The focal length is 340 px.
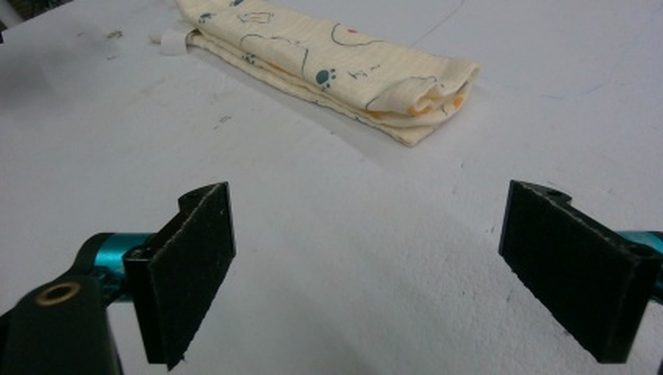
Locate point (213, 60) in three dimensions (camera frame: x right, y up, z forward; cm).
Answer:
(-10.6, 11.4, 30.4)

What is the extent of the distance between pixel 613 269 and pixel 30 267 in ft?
0.837

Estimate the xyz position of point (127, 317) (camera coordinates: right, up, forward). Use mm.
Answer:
(-95, -61, 158)

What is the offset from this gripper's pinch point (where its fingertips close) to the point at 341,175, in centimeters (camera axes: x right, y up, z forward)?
(-0.3, 1.3, 8.2)

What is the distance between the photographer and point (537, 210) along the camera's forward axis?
0.277ft

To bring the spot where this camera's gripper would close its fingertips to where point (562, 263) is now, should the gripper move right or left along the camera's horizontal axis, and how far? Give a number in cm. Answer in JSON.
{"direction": "right", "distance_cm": 4.4}

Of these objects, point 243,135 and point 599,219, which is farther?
point 243,135

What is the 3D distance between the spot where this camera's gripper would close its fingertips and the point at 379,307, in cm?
5.6

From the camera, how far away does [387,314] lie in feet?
0.465

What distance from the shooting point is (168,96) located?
0.908 feet

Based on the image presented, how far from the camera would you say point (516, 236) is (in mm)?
93

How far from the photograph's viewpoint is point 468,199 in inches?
6.74

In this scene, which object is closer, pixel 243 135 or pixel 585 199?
pixel 585 199

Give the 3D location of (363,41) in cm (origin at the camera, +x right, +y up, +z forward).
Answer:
(2.3, 10.5, 24.3)

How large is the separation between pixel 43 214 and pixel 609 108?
34.9cm

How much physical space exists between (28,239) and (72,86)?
18.0 cm

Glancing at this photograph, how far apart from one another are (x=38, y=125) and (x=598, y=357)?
1.229ft

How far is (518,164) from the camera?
0.180m

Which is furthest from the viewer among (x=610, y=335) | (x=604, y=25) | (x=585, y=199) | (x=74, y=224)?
(x=604, y=25)

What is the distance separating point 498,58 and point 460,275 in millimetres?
173

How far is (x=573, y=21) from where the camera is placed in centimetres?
25.7

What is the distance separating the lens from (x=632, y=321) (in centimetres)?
6.5

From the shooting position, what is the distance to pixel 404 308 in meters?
0.142

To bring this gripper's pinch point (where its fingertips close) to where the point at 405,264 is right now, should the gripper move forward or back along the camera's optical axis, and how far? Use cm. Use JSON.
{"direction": "forward", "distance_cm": 4.2}

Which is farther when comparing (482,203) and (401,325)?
(482,203)

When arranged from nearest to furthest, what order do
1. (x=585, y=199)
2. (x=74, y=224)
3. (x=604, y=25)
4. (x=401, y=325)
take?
(x=401, y=325), (x=585, y=199), (x=74, y=224), (x=604, y=25)

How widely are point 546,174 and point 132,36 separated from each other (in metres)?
0.409
